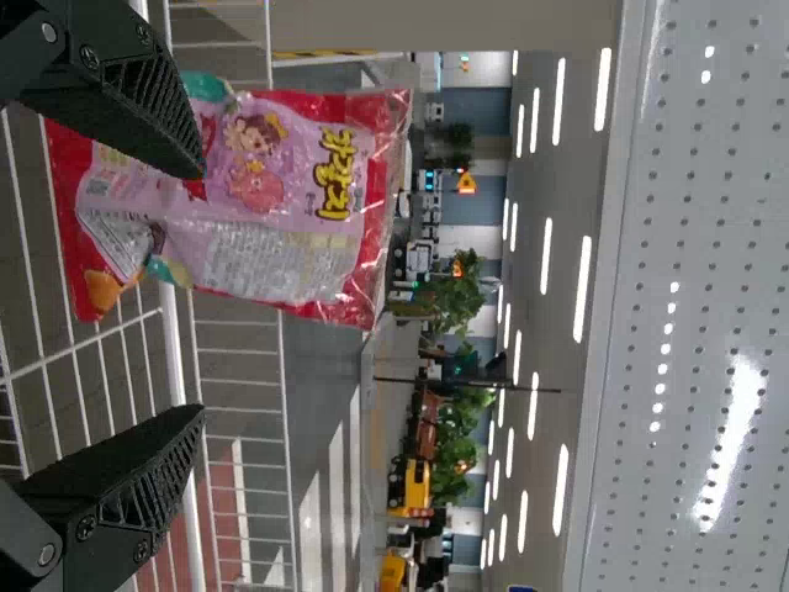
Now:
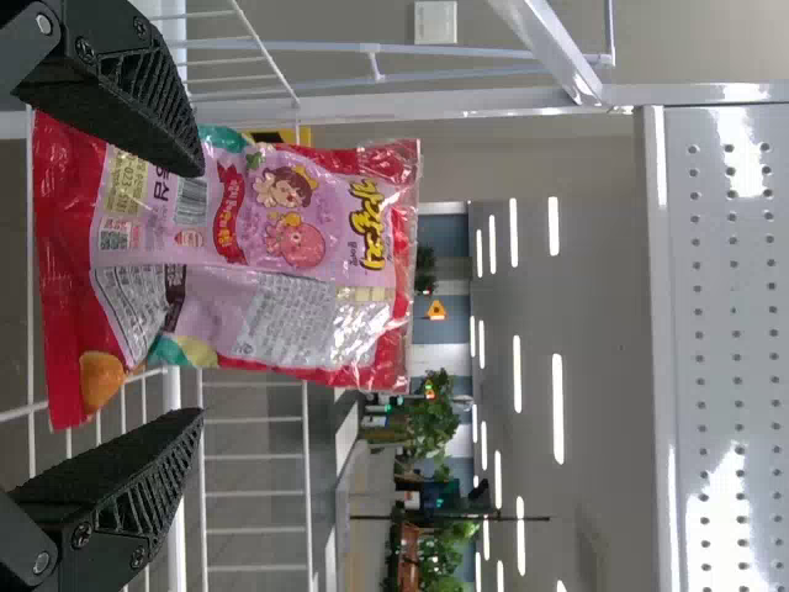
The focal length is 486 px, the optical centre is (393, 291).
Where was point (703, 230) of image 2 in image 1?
out of view
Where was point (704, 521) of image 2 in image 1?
[640, 266]
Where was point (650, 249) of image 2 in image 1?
out of view
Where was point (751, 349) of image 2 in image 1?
[716, 96]
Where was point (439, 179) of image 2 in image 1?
[470, 20]
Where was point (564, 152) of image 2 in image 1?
out of view
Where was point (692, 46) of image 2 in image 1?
out of view
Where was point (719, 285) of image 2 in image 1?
[694, 24]
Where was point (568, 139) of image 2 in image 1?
out of view
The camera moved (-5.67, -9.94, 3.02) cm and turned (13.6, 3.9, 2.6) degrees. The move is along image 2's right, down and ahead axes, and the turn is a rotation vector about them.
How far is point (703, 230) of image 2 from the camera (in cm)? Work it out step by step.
Same point in image 1: out of view, so can't triangulate
Estimated depth ≈ 33.2 cm
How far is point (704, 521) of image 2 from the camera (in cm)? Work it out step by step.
Same point in image 1: (640, 266)
Lens distortion: small
With the camera's turn undone = (640, 266) rotated by (-13.6, -3.9, -2.6) degrees = (604, 371)
Parallax in y = 371 - 521 = -150 px
Pixels from centre = 371 - 291 = 80 px
Depth = (focal length * move down - pixels from centre * move ahead) / parallax = (486 * (-9.94) - 80 * 3.02) / (-150) = (-4830.84 - 241.6) / (-150) = -5072.44 / (-150) = 33.8 cm
